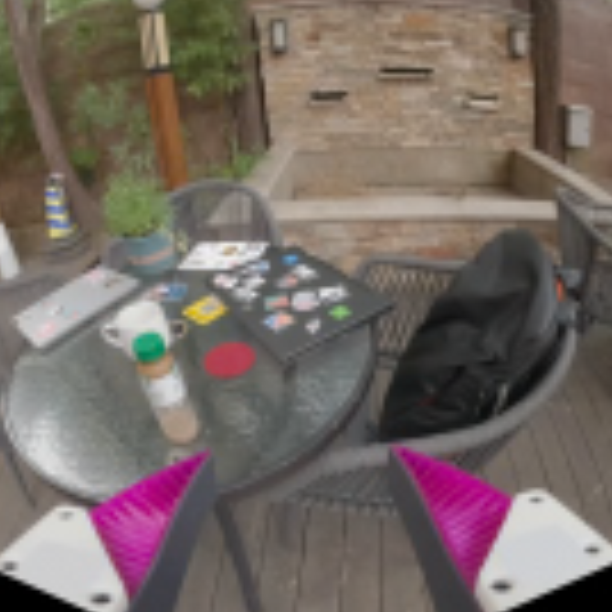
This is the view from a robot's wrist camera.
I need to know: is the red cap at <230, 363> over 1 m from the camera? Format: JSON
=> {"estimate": false}
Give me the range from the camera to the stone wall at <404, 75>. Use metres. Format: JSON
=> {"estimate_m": 3.005}
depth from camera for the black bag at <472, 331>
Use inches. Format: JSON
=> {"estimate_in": 26.4}
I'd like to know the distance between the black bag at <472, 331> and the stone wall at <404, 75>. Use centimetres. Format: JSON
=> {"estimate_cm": 316.5}
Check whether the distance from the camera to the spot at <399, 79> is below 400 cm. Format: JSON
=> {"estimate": true}
